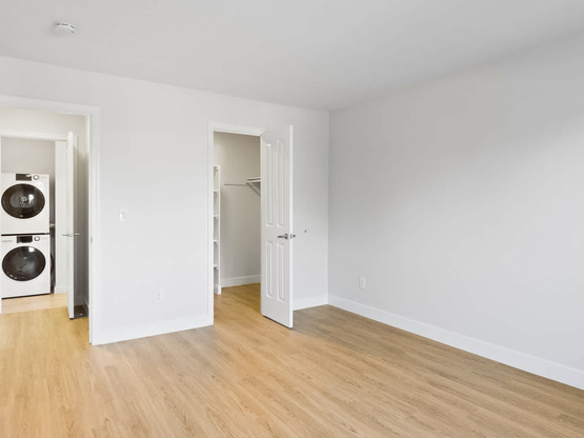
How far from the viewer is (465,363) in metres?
3.19

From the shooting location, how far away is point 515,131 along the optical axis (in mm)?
3088

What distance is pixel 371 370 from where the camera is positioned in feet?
10.2

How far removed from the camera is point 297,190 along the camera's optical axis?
4939 millimetres

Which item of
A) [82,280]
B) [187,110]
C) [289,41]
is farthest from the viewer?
[82,280]

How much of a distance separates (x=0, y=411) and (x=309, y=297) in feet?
10.6

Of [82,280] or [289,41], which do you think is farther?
[82,280]

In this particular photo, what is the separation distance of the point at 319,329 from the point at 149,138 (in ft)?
8.34

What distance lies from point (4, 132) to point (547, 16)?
5.58 meters

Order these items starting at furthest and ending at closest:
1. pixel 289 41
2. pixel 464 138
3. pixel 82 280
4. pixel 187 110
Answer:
1. pixel 82 280
2. pixel 187 110
3. pixel 464 138
4. pixel 289 41

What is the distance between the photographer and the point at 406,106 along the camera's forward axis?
4.05m

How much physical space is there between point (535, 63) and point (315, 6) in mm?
1783

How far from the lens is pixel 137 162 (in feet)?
12.7

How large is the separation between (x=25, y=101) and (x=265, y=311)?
9.93ft

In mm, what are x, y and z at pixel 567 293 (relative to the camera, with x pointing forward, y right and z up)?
(2785, 1974, -531)

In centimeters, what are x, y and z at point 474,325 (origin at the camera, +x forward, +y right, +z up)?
(343, 159, -93)

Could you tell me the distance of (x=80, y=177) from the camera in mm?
5269

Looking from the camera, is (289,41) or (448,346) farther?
(448,346)

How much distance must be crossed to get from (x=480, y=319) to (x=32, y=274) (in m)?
5.70

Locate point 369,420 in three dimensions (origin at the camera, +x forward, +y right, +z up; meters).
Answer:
(2.36, 0.46, -1.19)

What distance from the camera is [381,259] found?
4379 mm

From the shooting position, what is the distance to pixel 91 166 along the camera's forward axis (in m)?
3.71

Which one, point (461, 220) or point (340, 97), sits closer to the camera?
point (461, 220)
